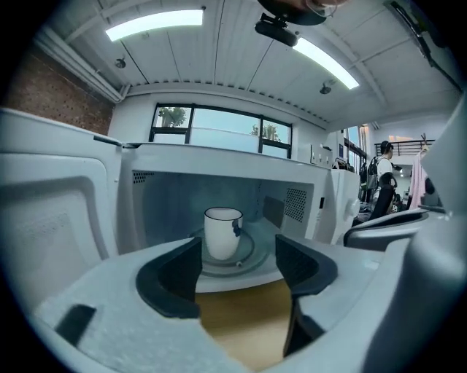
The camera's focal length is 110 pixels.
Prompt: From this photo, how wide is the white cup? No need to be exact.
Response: About 0.07 meters

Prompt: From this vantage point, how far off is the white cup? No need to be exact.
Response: About 0.18 meters

